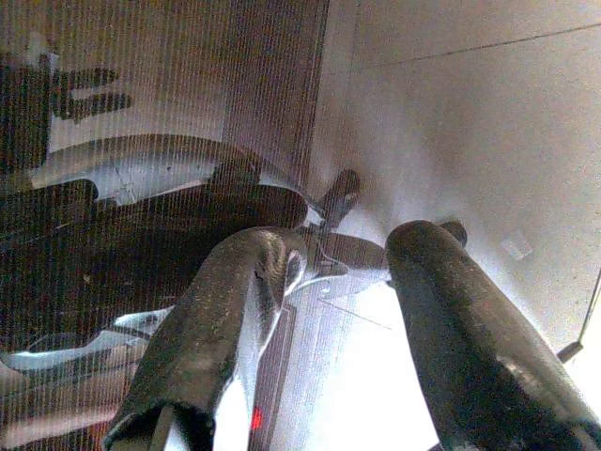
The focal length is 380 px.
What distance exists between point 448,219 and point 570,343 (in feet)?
0.88

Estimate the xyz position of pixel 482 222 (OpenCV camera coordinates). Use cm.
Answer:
(30.9, -0.6, 66.3)

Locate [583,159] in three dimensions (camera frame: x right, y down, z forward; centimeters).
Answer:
(42.3, -10.1, 57.6)

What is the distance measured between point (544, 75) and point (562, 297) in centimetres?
35.5

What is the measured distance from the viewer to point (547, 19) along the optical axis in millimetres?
593

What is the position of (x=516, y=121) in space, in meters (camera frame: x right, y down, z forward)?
(0.348, -0.171, 0.624)

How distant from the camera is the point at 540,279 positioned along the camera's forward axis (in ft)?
2.04

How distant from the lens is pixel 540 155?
609 millimetres

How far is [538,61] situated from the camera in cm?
60.5

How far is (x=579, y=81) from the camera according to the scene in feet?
1.86

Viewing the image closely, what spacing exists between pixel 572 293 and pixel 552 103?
301 millimetres

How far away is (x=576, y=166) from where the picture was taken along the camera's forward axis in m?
0.58

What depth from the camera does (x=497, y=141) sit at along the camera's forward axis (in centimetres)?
63.0

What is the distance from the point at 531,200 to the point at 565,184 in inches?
2.07

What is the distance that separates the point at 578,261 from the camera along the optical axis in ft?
1.96

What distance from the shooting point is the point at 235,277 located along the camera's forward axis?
0.07 meters
